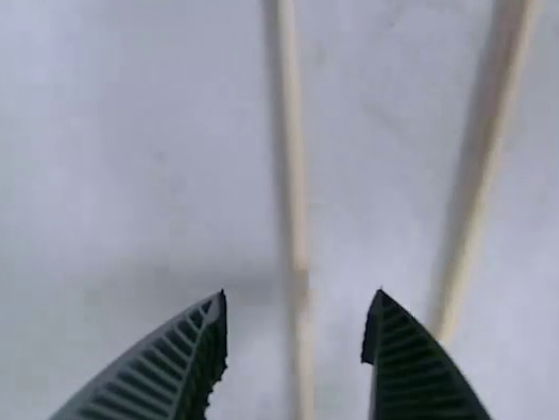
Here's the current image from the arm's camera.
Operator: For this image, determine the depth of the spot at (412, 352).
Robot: 10.0 cm
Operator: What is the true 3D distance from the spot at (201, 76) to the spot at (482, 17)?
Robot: 7.9 cm
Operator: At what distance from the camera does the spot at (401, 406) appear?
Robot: 8.7 cm
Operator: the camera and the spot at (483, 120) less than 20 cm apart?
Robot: yes
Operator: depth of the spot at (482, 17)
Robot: 13.7 cm
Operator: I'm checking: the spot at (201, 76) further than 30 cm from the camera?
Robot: no
